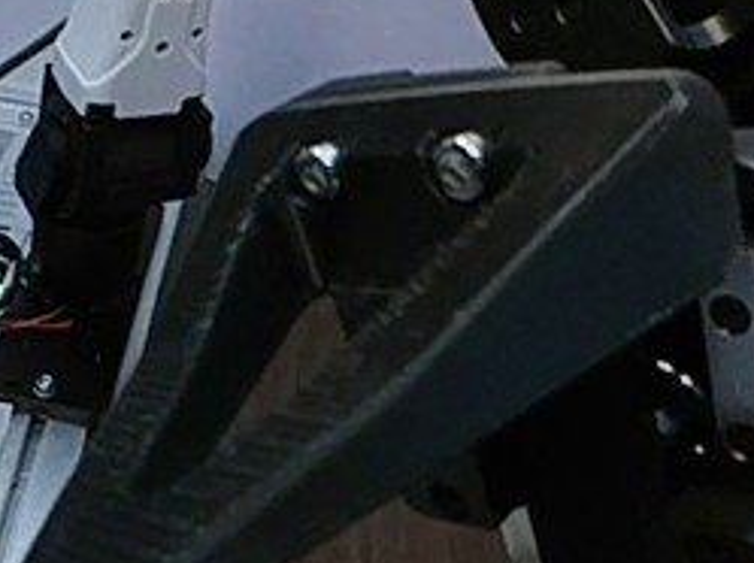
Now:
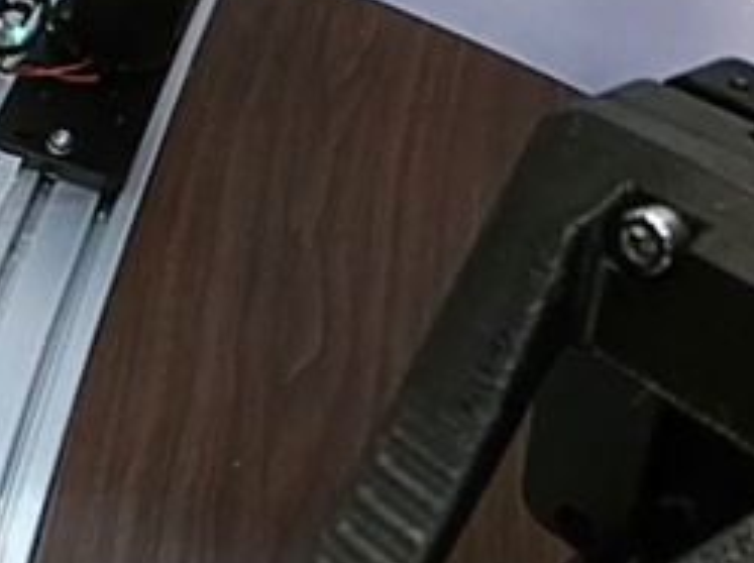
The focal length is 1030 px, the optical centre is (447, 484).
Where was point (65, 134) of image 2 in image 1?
[48, 378]
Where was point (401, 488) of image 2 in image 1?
moved
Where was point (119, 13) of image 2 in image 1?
[80, 261]
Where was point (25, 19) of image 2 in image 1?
[2, 276]
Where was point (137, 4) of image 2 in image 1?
[95, 251]
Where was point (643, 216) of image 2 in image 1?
moved
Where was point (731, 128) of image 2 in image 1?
moved
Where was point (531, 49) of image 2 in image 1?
hidden
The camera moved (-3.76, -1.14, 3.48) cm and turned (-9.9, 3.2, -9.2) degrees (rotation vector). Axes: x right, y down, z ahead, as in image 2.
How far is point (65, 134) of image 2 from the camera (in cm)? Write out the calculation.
Same point in image 1: (48, 378)
Lens distortion: too large to triangulate
Depth: about 42.5 cm
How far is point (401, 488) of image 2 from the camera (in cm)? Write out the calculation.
Same point in image 1: it moved, so can't triangulate
Depth: about 8.8 cm
